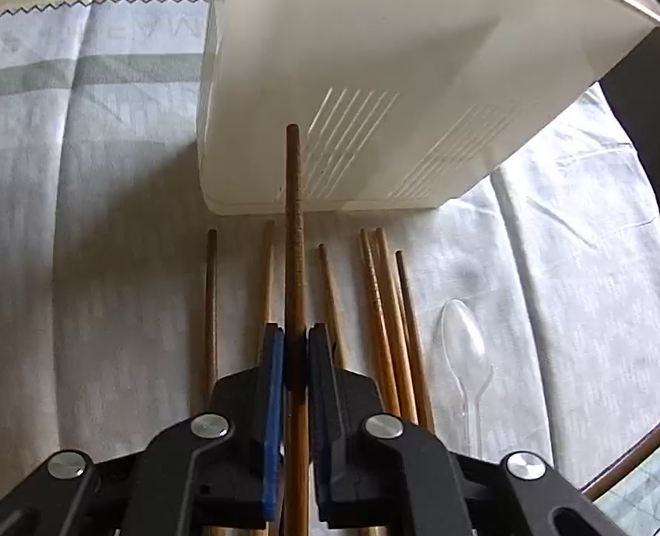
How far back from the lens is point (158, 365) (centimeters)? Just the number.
17.4
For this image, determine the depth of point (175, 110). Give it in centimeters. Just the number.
21.4
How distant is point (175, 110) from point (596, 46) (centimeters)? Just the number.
19.4
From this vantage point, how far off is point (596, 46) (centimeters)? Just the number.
11.6
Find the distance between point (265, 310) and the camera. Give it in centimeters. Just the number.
19.4
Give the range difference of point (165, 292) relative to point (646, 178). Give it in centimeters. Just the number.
-15.7
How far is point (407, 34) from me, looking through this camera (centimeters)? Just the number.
10.5
